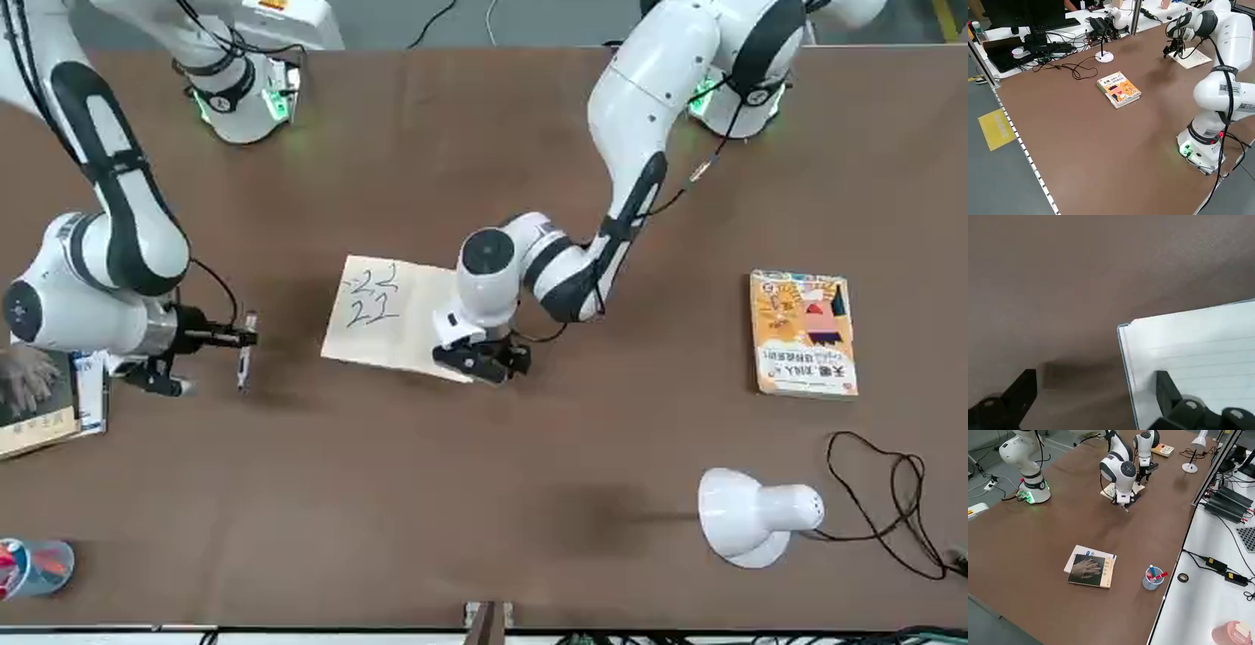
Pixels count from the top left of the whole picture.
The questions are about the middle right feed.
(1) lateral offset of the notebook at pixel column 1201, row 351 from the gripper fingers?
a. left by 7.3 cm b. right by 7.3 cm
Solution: b
